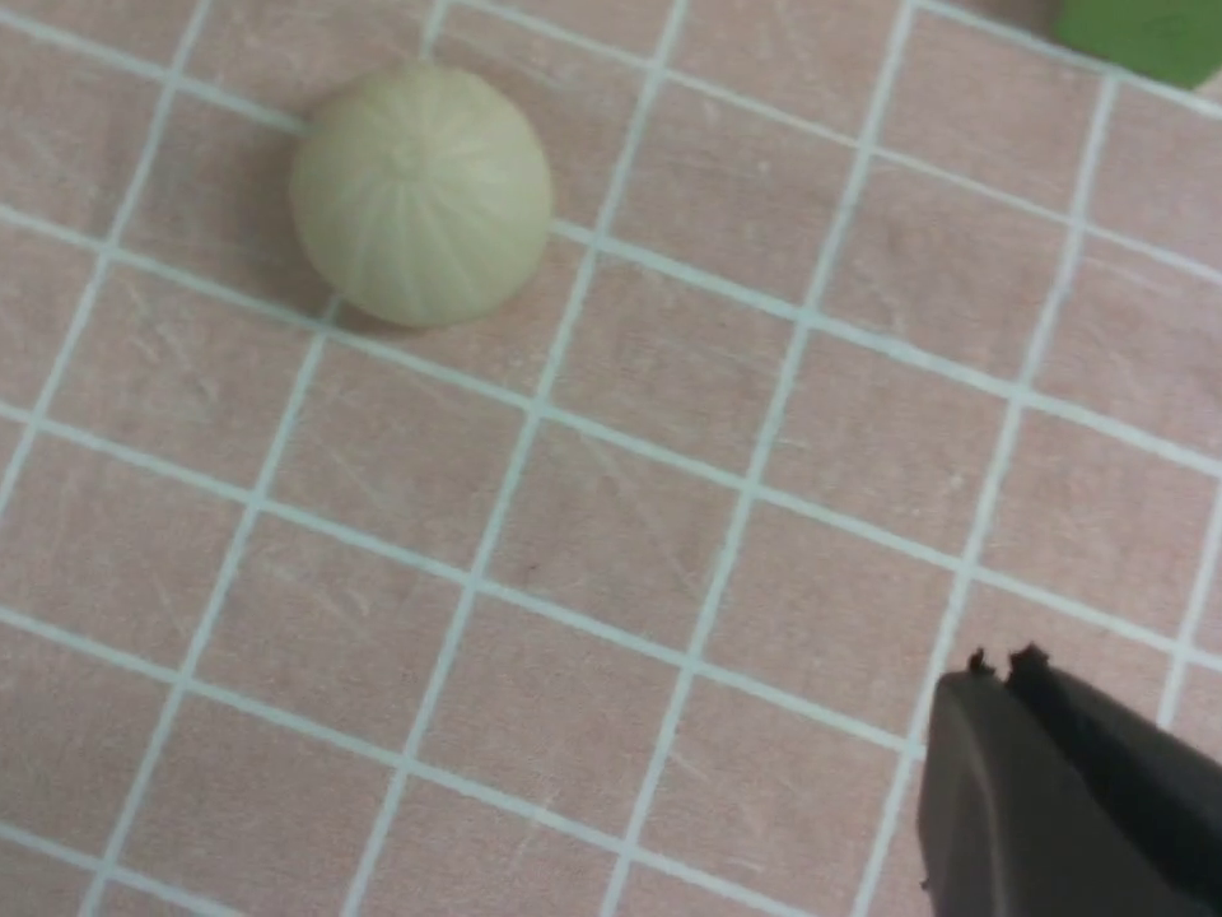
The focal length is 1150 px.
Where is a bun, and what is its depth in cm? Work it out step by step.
Position in the image: (421, 195)
Endpoints: (372, 74), (470, 320)
Size in the image = sqrt((470 - 372)^2 + (320 - 74)^2) = 265 px
Real size: about 5.1 cm
Depth = focal length * real size / size in the image = 1150 * 5.1 / 265 = 22.1 cm
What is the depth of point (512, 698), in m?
0.24
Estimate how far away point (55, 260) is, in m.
0.25
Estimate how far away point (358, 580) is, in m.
0.25
